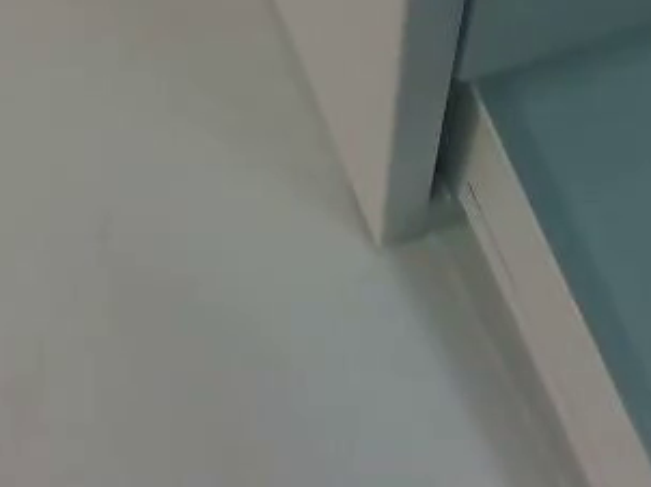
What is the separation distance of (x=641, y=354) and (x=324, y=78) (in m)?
0.134

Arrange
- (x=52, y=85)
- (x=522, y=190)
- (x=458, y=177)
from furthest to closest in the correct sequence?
(x=52, y=85) > (x=458, y=177) > (x=522, y=190)

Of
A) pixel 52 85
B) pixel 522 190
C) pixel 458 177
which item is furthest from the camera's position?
pixel 52 85

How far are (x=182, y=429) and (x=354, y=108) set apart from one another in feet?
0.368

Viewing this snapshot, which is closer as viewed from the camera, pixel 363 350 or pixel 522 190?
pixel 522 190

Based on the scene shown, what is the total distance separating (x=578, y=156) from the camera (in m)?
0.434

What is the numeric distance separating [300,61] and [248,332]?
10.0 cm

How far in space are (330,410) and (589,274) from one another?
0.093 metres

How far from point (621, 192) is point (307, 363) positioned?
0.387ft

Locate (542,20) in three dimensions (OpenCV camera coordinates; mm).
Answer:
(53, -55, 320)

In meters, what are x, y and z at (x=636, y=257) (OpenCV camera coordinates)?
(0.102, 0.005, 0.425)

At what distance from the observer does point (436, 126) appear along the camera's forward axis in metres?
0.351

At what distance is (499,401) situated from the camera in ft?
1.356

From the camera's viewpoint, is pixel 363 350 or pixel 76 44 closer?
pixel 363 350

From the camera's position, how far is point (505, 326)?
1.391 feet

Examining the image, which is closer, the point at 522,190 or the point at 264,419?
the point at 522,190

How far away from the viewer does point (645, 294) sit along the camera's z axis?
1.381 feet

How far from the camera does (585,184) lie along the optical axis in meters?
0.431

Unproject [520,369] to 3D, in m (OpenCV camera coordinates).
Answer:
(0.062, 0.040, 0.418)

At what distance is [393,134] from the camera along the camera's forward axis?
347mm

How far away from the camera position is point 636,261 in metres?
0.424

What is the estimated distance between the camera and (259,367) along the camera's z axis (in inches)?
16.50

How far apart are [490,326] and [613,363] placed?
4.1 cm
